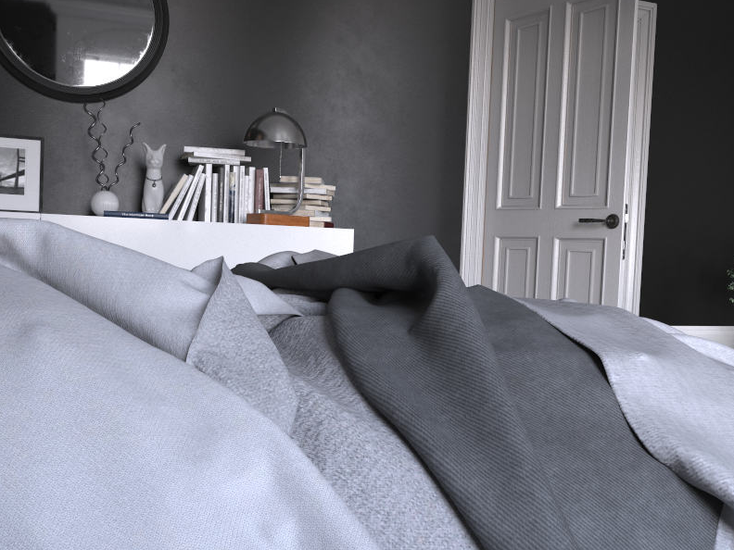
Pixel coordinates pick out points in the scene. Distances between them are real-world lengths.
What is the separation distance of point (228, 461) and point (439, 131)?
446cm

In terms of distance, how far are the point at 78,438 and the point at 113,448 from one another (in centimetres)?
4

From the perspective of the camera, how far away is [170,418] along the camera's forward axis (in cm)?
81

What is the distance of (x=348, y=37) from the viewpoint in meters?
4.84

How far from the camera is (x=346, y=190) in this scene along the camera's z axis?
16.0 ft

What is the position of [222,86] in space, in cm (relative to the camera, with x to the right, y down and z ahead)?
(-80, -104, 461)

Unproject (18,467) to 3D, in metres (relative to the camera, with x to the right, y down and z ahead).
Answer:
(-0.31, 0.17, 0.74)

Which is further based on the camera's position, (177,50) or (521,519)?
(177,50)

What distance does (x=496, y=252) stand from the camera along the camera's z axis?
5114 mm

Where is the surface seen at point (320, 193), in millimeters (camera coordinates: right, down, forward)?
(-249, -433, 4413)

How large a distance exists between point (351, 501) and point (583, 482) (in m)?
0.25

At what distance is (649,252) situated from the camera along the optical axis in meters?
5.66

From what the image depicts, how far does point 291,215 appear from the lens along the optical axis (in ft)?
13.6

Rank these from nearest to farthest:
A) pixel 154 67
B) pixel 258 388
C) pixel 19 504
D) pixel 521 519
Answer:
pixel 19 504, pixel 521 519, pixel 258 388, pixel 154 67

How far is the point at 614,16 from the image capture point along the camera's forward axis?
4415 millimetres

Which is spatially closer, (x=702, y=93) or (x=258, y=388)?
(x=258, y=388)

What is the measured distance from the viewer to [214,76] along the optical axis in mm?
4594

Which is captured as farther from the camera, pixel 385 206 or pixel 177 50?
pixel 385 206

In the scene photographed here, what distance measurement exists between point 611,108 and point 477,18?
115 centimetres

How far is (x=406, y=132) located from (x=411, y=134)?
33mm

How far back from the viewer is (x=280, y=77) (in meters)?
4.72

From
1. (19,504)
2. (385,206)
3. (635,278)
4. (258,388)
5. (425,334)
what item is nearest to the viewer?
(19,504)

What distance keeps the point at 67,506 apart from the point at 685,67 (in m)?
5.79
